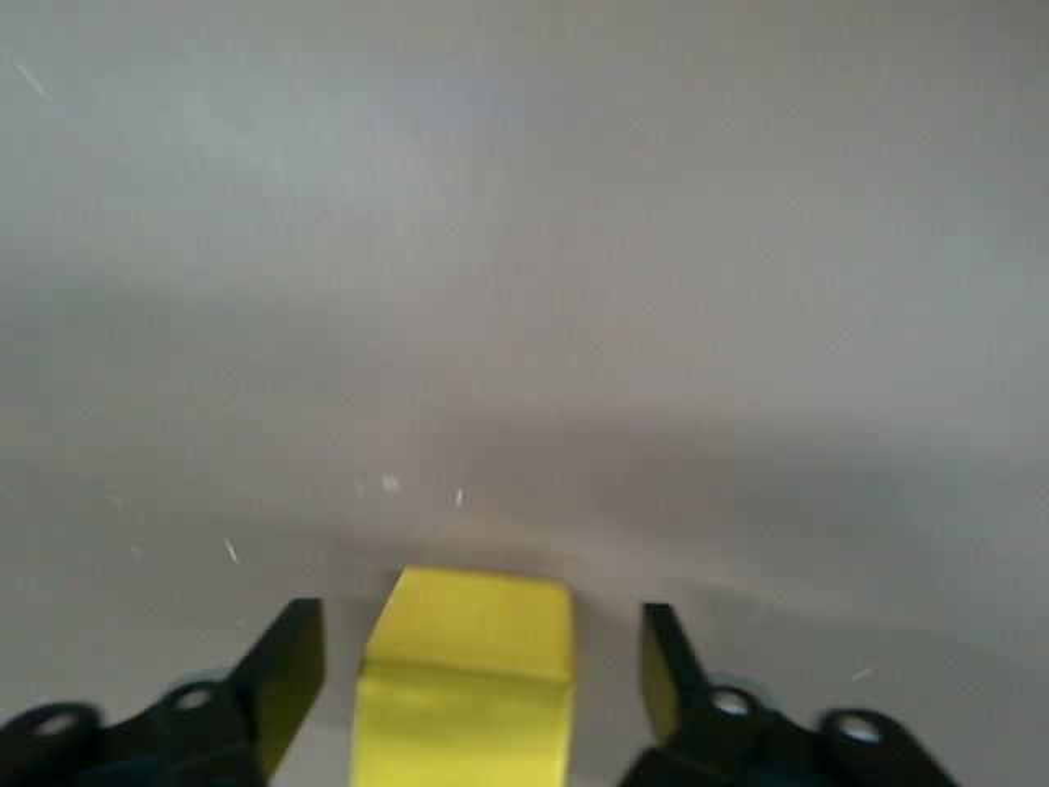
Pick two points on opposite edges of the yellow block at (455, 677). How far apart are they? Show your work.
Actual size ≈ 4.7 cm
Opposite edges: (359, 677), (572, 677)
Size in pixels = 572 - 359 = 213 px
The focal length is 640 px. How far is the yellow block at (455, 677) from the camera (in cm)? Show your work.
Distance = focal length × actual size / size in pixels = 640 × 4.7 / 213 = 14.1 cm
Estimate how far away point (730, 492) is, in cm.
18.6
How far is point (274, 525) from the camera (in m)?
0.20
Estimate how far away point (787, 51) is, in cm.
16.9
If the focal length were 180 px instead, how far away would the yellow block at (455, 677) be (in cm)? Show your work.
Distance = focal length × actual size / size in pixels = 180 × 4.7 / 213 = 4.0 cm
